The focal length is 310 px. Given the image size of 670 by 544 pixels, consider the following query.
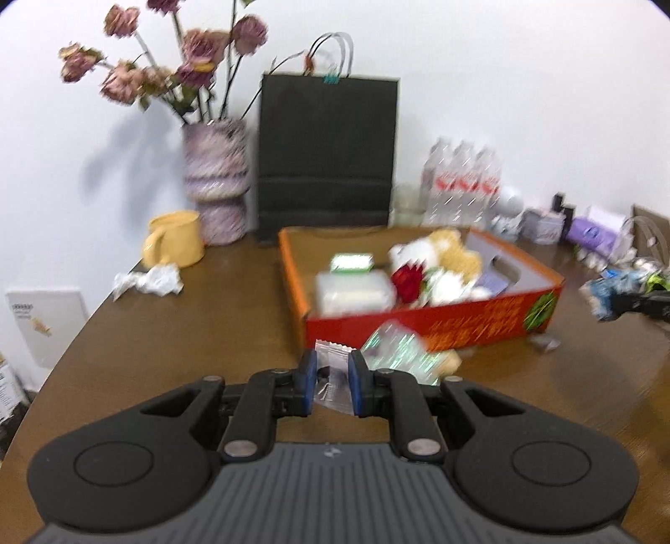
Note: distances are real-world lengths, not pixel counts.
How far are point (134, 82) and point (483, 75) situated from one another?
2.392ft

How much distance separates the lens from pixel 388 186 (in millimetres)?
563

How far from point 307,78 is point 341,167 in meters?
0.178

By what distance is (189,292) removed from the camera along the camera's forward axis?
412mm

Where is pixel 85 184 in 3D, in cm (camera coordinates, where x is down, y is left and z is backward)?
(-23.9, 61.7, -56.8)

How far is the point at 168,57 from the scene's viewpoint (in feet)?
1.555

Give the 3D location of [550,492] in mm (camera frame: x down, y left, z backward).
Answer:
(39, -40, -37)

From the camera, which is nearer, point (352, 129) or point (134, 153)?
point (352, 129)

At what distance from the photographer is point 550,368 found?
28.2 centimetres

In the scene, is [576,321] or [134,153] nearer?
[576,321]

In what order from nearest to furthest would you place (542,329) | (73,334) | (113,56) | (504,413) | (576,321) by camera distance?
1. (504,413)
2. (542,329)
3. (576,321)
4. (113,56)
5. (73,334)

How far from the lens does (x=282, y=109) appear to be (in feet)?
1.586

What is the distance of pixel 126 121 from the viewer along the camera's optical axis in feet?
1.734

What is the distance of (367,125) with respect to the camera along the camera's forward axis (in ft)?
1.678

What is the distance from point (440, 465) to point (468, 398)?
0.098ft

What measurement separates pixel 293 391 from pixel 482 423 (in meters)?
0.059

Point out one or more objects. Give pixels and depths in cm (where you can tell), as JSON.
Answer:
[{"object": "yellow mug", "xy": [173, 245], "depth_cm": 46.0}, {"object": "small clear packet", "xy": [332, 372]}, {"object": "red-orange cardboard box", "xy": [473, 324], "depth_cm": 29.5}]

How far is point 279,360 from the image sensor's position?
302 mm
